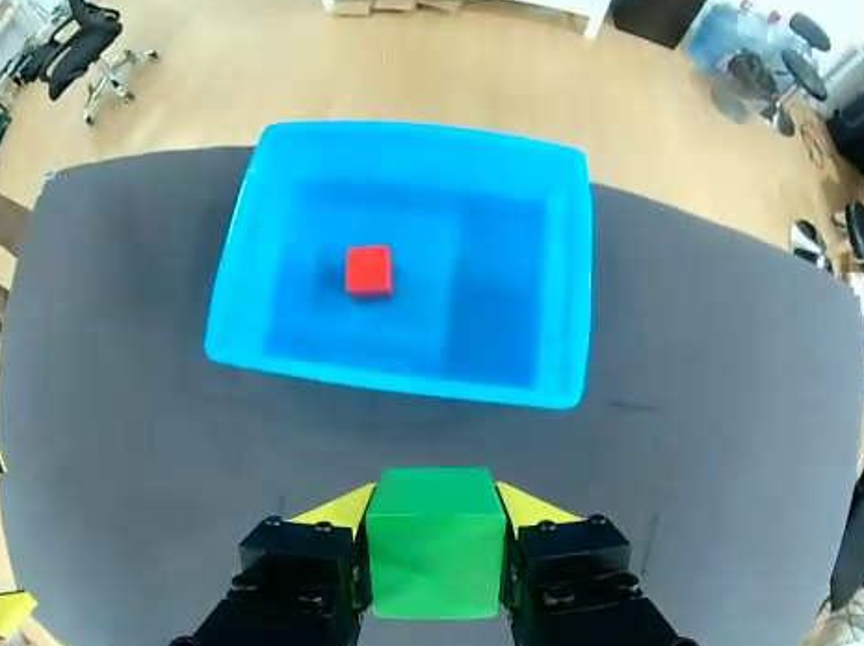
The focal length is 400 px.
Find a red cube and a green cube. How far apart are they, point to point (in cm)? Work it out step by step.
Red cube: pixel (368, 264), depth ≈ 25.5 cm
Green cube: pixel (435, 518), depth ≈ 8.9 cm
Offset in the image plane ≈ 10.9 cm
Depth offset = 25.5 - 8.9 = 16.6 cm
Straight-line distance = √(offset in the image plane² + depth offset²) = √(10.9² + 16.6²) = 19.9 cm
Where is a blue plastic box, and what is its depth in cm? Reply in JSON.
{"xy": [484, 214], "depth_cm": 29.2}
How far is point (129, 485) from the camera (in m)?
0.259
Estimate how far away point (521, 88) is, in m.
1.116
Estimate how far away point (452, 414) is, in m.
0.279
